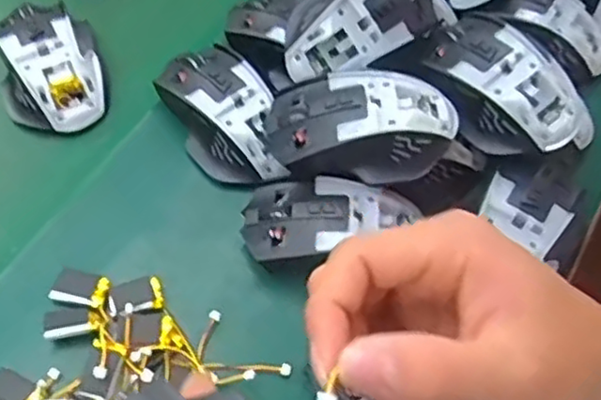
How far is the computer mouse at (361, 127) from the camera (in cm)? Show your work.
Opposite edges: (263, 127), (458, 127)
True span ~ 12.1 cm
Span in the image = 458 - 263 = 195 px
Focal length ~ 670 px
Depth = focal length * true span / span in the image = 670 * 12.1 / 195 = 41.6 cm
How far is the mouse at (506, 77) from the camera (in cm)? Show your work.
Opposite edges: (461, 19), (553, 152)
True span ~ 10.5 cm
Span in the image = sqrt((553 - 461)**2 + (152 - 19)**2) = 162 px
Depth = focal length * true span / span in the image = 670 * 10.5 / 162 = 43.4 cm
